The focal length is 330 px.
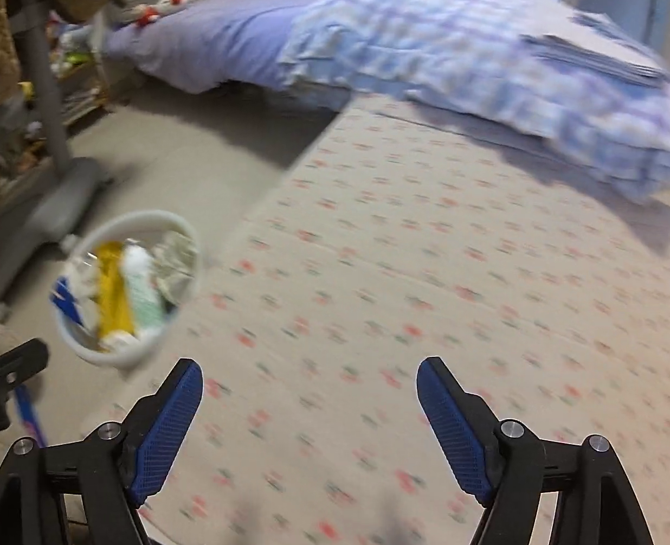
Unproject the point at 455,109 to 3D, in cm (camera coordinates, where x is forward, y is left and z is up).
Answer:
(40.4, -17.0, 22.4)

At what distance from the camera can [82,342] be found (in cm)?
26.2

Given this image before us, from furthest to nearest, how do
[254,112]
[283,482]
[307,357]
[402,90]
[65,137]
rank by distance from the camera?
[254,112] → [65,137] → [402,90] → [307,357] → [283,482]

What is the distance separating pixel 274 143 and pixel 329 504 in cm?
93.7

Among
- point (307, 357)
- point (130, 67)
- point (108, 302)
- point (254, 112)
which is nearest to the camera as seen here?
point (307, 357)

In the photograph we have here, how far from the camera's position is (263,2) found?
0.744 meters

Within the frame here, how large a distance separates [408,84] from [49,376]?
0.892 meters

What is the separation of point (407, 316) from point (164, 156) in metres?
0.999

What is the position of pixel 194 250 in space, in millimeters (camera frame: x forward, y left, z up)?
(309, 137, 22)

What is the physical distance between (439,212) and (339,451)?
0.238 m

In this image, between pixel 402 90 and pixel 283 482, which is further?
pixel 402 90

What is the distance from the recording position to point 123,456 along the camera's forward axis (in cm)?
6.0

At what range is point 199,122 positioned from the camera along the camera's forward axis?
1050mm

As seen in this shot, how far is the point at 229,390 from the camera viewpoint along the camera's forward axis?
0.728 ft

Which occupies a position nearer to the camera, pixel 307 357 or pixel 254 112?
pixel 307 357

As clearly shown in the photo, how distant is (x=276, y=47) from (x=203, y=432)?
746mm

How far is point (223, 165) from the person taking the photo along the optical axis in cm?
87.9

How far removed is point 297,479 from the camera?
186 mm

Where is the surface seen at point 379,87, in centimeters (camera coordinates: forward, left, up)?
(45.9, -7.3, 28.5)

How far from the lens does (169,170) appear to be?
0.888m

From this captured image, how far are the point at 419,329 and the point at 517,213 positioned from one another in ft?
0.615

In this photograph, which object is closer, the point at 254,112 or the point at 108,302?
the point at 108,302

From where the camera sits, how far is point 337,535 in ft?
0.535
